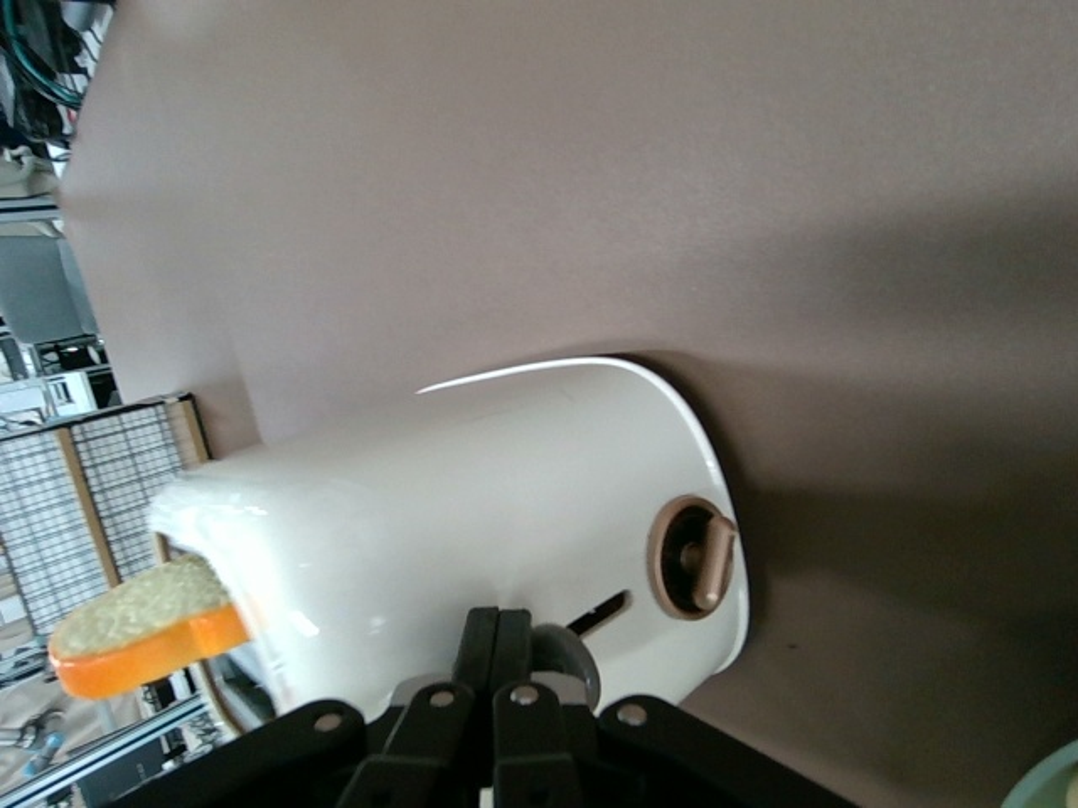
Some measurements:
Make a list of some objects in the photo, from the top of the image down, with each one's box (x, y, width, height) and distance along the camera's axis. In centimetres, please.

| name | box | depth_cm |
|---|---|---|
| white toaster | [150, 359, 600, 361] | 15.2 |
| orange bread slice | [49, 556, 199, 143] | 20.3 |

